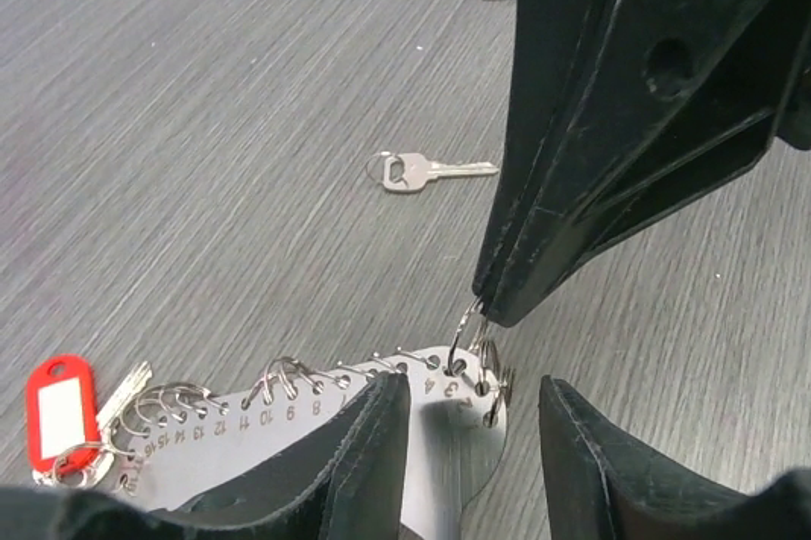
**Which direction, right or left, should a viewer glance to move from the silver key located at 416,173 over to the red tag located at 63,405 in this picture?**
left

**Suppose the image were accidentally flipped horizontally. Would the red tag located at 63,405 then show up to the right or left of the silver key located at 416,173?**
right

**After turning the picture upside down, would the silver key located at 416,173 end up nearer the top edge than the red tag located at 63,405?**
no

